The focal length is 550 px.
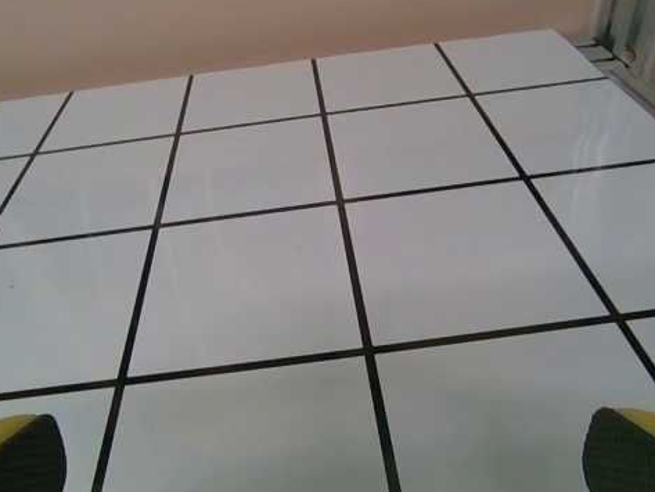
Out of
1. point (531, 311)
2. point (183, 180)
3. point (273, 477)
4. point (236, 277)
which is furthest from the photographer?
point (183, 180)

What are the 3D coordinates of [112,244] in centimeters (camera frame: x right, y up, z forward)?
(-11.3, 0.1, 28.4)

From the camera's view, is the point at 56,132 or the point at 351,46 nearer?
the point at 56,132

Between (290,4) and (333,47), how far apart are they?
0.163 feet

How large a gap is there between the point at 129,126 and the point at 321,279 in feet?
0.709

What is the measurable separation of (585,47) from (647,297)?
308mm

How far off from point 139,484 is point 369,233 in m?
0.151

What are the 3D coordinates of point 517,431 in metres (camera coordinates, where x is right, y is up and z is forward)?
(0.065, -0.063, 0.188)

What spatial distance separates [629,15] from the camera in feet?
1.425

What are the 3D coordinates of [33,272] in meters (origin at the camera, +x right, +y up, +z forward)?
(-0.149, -0.013, 0.272)

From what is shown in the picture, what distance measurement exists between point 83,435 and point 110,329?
5.2 cm

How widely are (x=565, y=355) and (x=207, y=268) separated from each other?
161 millimetres

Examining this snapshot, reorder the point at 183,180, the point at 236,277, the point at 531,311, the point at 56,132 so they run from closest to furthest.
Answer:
the point at 531,311
the point at 236,277
the point at 183,180
the point at 56,132

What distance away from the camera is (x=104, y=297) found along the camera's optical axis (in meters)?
0.255

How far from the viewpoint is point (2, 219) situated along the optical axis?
0.309 m

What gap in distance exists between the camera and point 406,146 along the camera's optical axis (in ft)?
1.085

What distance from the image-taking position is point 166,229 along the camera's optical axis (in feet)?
0.950

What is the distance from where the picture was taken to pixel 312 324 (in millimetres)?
232

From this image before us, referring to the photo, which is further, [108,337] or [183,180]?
[183,180]

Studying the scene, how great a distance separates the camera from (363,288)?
0.804 ft

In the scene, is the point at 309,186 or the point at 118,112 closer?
the point at 309,186

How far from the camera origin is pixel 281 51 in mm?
455

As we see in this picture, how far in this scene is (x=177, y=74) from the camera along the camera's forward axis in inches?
18.01
